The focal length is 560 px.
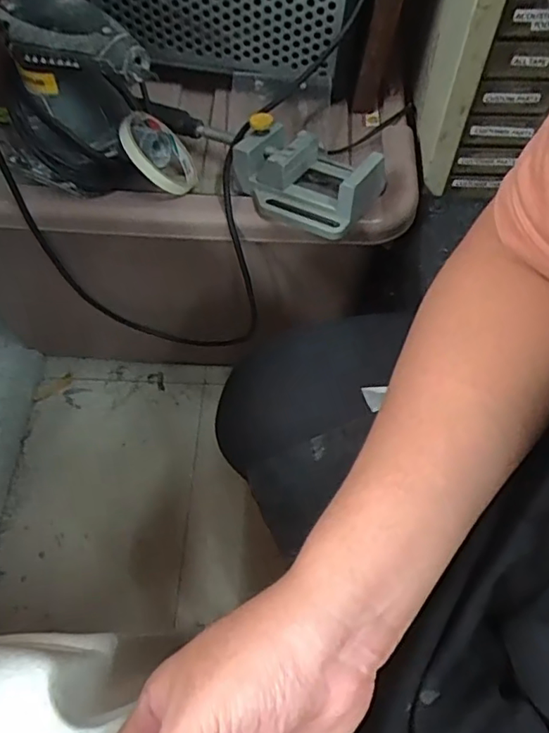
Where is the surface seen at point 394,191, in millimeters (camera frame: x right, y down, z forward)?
(123, -180, 577)

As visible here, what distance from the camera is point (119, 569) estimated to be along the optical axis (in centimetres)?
76.7

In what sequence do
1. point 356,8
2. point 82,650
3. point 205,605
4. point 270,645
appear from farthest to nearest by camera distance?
point 205,605 > point 356,8 > point 82,650 > point 270,645

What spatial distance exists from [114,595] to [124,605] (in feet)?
0.06

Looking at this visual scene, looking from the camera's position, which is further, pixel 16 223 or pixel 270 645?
pixel 16 223

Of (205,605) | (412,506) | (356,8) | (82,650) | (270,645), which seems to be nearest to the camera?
(270,645)

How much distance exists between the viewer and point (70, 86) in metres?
0.51

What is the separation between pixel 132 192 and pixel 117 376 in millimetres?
401

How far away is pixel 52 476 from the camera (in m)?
0.82

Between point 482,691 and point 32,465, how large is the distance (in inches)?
26.85

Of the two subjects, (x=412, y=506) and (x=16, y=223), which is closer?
(x=412, y=506)

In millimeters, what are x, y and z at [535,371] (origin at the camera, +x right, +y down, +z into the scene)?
(147, 3, 316)

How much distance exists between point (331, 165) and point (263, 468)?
350 mm

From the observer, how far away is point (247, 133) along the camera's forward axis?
1.856ft

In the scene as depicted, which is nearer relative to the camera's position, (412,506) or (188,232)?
(412,506)

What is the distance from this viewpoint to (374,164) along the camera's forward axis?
1.724 ft

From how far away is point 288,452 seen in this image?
0.39 meters

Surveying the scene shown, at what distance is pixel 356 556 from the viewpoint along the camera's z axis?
10.59 inches

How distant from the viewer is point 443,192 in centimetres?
61.4

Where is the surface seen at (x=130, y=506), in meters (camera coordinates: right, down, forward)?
(-0.208, 0.202, 0.813)

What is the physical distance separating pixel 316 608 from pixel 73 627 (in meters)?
0.59

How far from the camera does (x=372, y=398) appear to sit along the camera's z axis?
37.8 cm

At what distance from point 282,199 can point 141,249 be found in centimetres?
16.6
